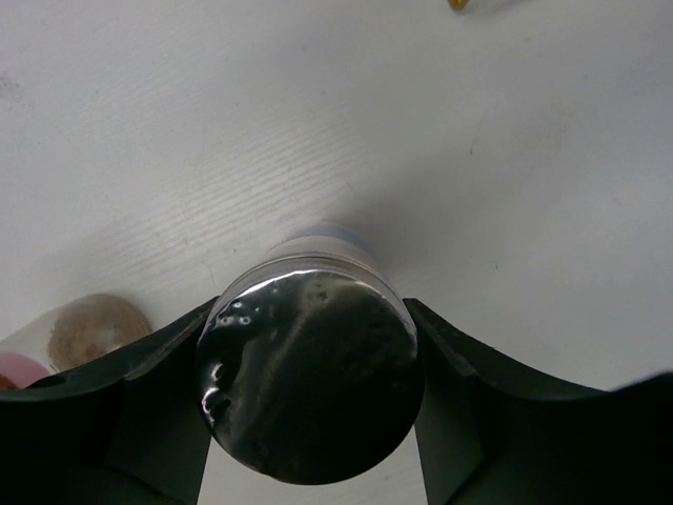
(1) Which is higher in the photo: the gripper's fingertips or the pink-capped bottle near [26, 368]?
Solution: the gripper's fingertips
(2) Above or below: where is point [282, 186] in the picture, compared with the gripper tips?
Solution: above
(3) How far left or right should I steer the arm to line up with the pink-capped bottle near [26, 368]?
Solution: left by 0.117 metres
